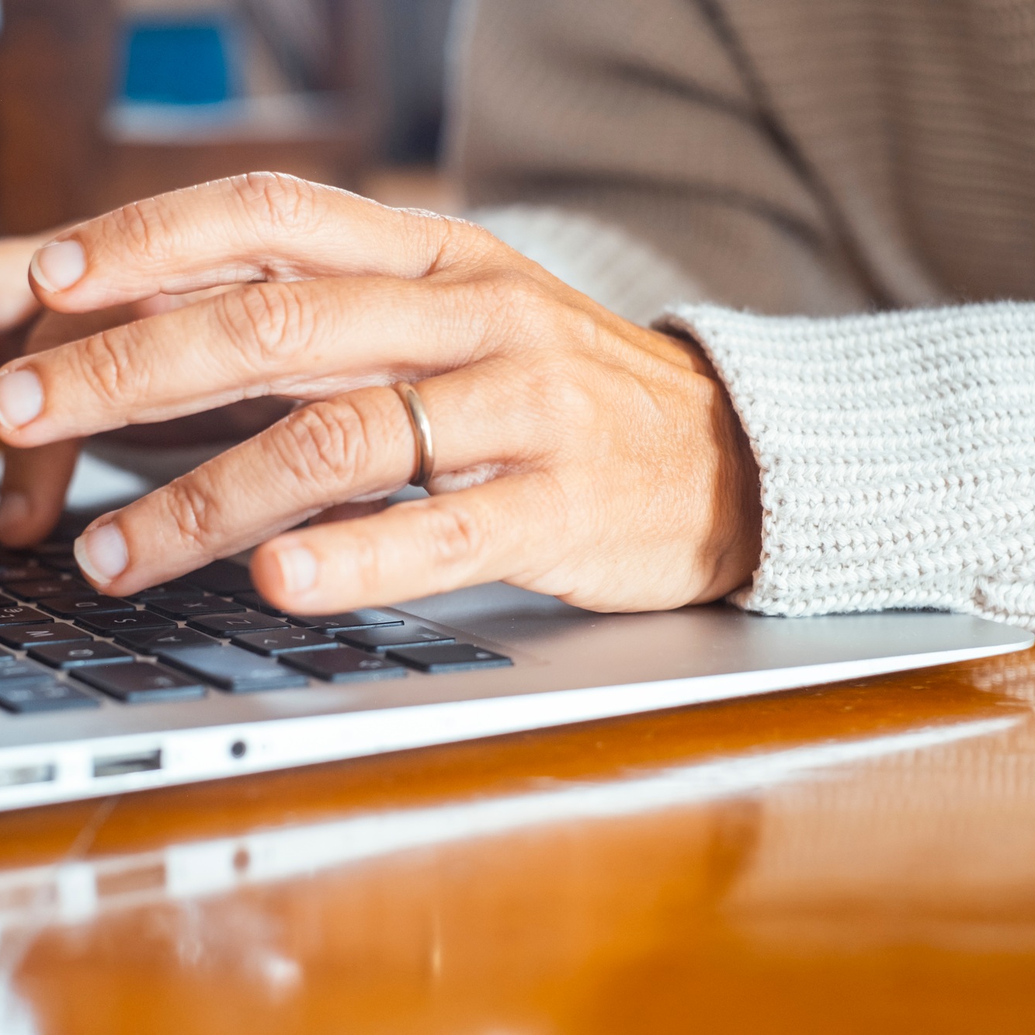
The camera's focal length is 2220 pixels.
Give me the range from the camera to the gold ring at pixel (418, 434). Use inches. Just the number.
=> 16.2
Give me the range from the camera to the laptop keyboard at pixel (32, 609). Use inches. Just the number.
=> 16.7
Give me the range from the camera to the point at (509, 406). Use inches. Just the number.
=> 16.5
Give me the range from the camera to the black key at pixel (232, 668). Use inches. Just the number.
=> 14.8
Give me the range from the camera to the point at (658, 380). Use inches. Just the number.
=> 17.8
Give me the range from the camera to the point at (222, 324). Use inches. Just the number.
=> 16.4
